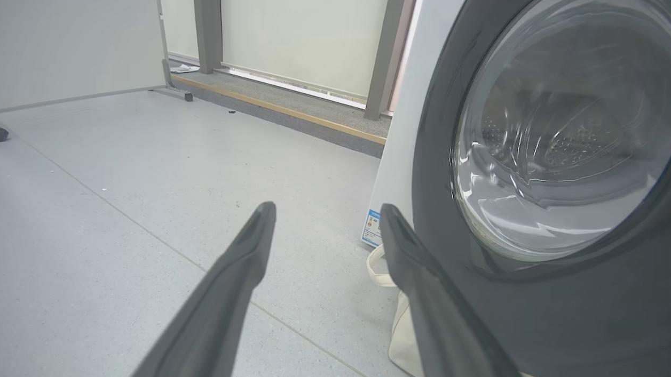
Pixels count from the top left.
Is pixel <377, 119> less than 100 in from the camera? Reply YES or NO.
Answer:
YES
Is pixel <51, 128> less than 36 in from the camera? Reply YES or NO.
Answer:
NO
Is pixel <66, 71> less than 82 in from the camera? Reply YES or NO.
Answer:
YES
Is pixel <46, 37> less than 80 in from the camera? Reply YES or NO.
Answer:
YES
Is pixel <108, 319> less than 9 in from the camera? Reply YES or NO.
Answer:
NO
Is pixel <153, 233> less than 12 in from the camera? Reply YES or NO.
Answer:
NO
